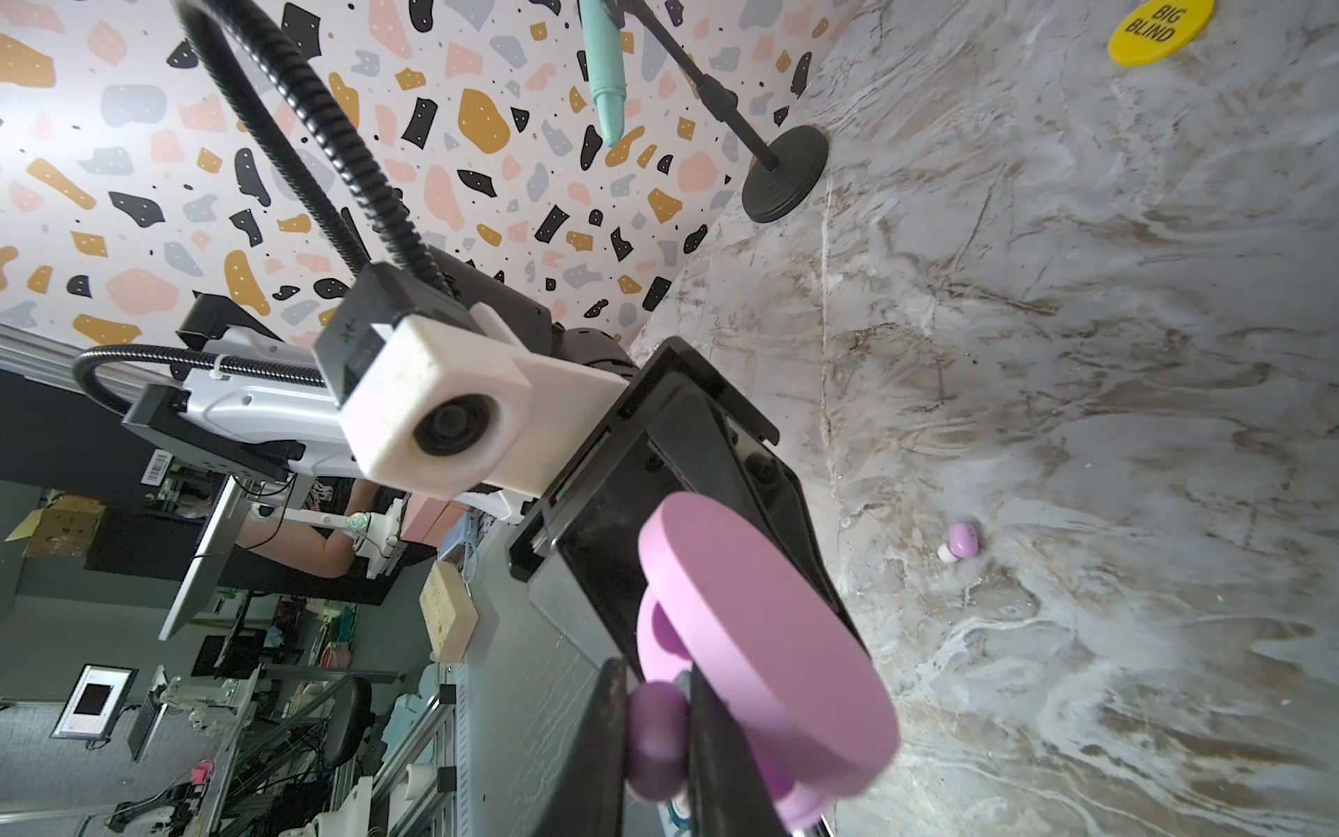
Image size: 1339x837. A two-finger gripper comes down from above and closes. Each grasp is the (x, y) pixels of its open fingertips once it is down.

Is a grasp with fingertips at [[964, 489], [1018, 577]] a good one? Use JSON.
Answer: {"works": false, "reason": "slips"}

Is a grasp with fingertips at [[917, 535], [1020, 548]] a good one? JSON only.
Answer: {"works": true}

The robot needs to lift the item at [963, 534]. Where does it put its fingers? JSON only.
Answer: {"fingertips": [[946, 570], [985, 513]]}

